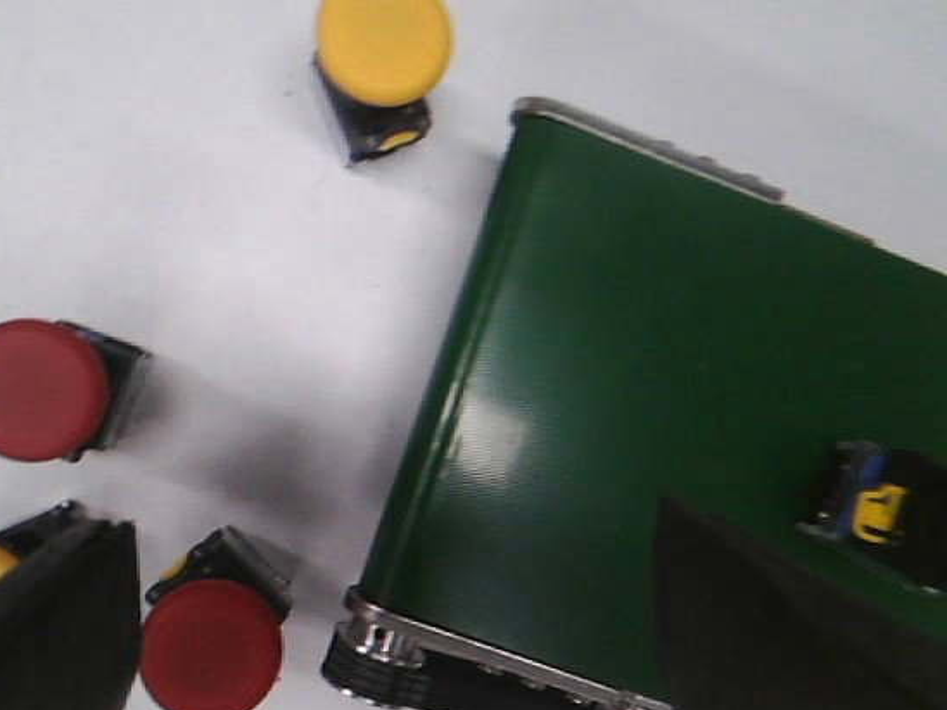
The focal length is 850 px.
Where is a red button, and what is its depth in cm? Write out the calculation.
Position in the image: (31, 387)
Edges: (31, 320), (31, 460)
Size in the image = 460 - 320 = 140 px
Physical size ≈ 3.6 cm
Depth = focal length · physical size / size in the image = 850 · 3.6 / 140 = 21.9 cm
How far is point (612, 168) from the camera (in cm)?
24.4
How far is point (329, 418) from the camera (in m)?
0.30
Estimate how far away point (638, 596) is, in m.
0.25
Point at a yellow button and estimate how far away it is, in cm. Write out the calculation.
Position in the image: (384, 50)
Edges: (318, 53), (450, 53)
Size in the image = 450 - 318 = 132 px
Physical size ≈ 3.6 cm
Depth = focal length · physical size / size in the image = 850 · 3.6 / 132 = 23.2 cm
